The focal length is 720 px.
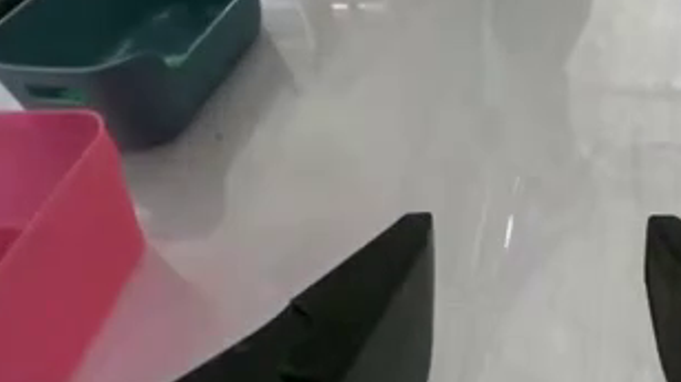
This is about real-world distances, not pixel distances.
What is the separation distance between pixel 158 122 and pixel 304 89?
0.259 ft

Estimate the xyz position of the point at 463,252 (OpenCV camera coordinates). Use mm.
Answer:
(53, 26, 305)

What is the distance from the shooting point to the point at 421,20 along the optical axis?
1.446 feet

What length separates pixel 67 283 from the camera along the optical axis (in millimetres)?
299

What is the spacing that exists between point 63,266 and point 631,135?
250mm

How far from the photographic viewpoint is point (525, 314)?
0.906 ft

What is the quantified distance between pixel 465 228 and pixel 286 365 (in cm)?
25.6

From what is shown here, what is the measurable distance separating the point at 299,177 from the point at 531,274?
129 mm

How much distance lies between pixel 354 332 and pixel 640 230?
25.2 centimetres

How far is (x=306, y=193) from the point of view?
0.35m

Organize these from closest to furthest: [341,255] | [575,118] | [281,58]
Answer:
[341,255]
[575,118]
[281,58]

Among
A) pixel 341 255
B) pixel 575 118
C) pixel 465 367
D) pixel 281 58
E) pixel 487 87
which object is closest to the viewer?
pixel 465 367

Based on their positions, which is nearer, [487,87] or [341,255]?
[341,255]

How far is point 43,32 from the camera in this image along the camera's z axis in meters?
0.43

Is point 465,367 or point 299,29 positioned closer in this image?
point 465,367

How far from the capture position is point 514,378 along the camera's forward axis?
0.26 m

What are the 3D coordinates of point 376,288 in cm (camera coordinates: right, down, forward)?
(0.4, 1.1, 8.1)

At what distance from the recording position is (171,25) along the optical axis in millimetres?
487

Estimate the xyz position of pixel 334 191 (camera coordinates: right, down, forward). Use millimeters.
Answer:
(-1, 0, 350)

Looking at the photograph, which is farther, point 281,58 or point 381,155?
point 281,58

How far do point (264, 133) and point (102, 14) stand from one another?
152 mm

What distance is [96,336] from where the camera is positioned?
32.1 centimetres

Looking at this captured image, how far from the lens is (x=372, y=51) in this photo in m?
0.43
